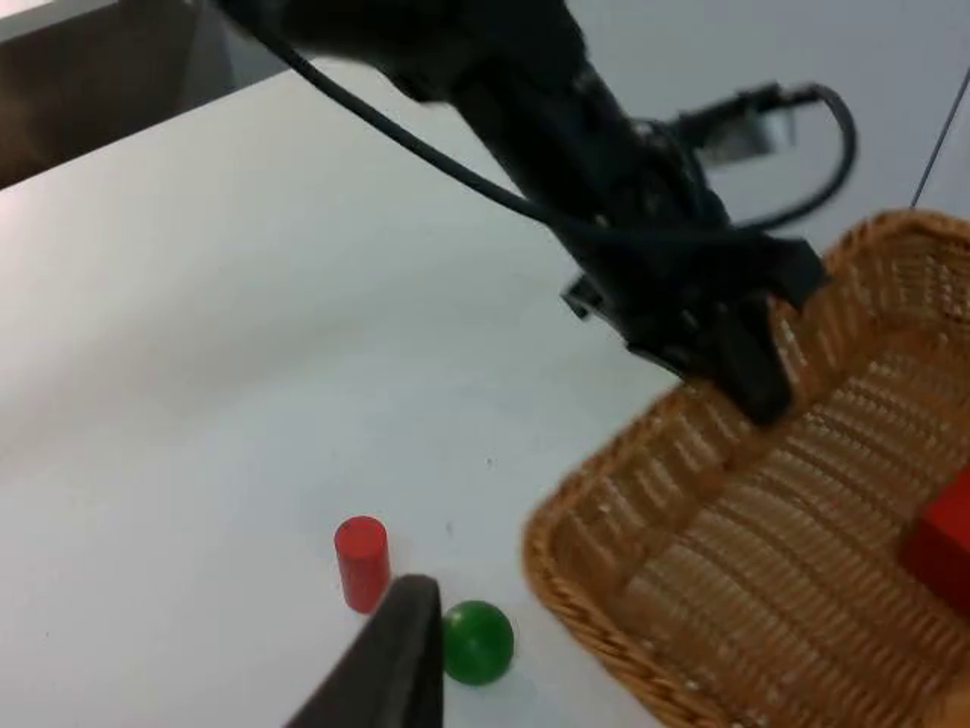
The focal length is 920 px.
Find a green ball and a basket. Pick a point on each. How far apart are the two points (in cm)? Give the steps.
Green ball: at (479, 637), depth ≈ 49.3 cm
Basket: at (716, 552), depth ≈ 54.8 cm
Offset across the image ≈ 14.4 cm
Depth offset = 54.8 - 49.3 = 5.5 cm
Total distance = sqrt(offset across the image^2 + depth offset^2) = sqrt(14.4^2 + 5.5^2) = 15.4 cm
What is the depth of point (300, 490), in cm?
60.5
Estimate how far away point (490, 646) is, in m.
0.494
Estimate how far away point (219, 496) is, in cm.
60.1
